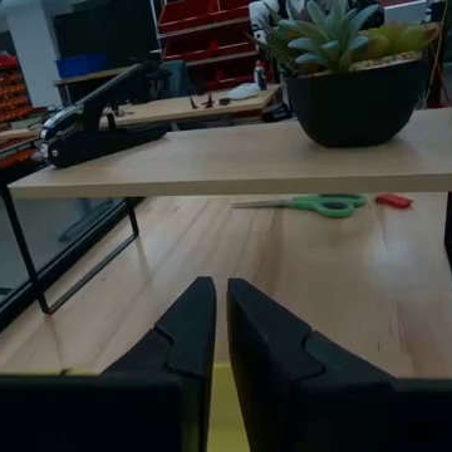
### need to line the fingers up with the green spiky potted plant at (345, 63), which way, left or right? Reply in plain English.
Right for the green spiky potted plant at (345, 63).

### Up or down relative to the camera picture to get the arm pointing at the green spiky potted plant at (345, 63)? Reply in plain English.
Up, in its own frame.

### How far forward, along the gripper's axis, is the green spiky potted plant at (345, 63) from the tips of the jaws? Reply in plain English.
The green spiky potted plant at (345, 63): 20.1 centimeters.

